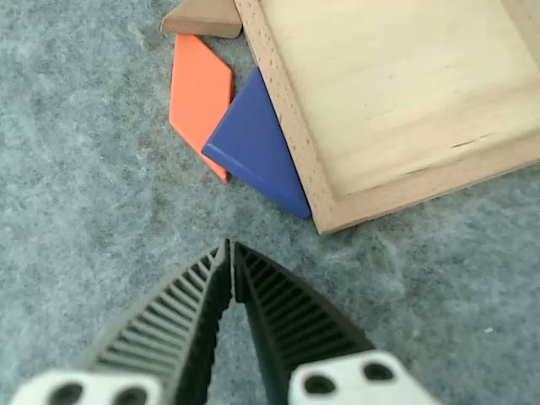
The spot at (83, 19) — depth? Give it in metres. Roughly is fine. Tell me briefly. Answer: The spot at (83, 19) sits 0.16 m from the camera.
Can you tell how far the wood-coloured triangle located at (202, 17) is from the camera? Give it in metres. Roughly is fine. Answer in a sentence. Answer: The camera is separated from the wood-coloured triangle located at (202, 17) by 0.15 m.
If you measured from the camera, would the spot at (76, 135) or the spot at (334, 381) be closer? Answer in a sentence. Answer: Weighing the spot at (76, 135) against the spot at (334, 381) for camera distance, the nearer is the spot at (334, 381).
